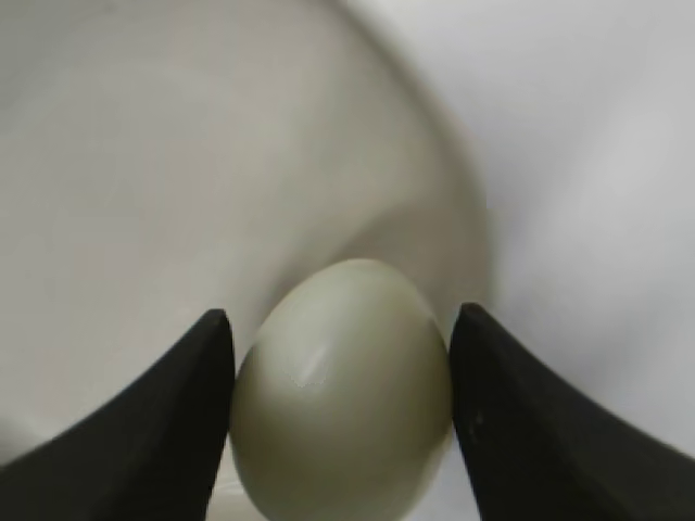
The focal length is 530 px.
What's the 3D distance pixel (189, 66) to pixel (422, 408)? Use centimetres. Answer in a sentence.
distance from pixel (189, 66) to pixel (422, 408) is roughly 11.4 cm

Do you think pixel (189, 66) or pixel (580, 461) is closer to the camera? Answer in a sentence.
Checking pixel (189, 66) against pixel (580, 461), the one with less depth is pixel (580, 461).

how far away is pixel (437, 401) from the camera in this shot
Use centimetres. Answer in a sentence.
The camera's distance to pixel (437, 401) comes out to 10.6 cm.

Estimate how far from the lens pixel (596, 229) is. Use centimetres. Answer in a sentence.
From where the picture was taken, pixel (596, 229) is about 15.9 cm away.

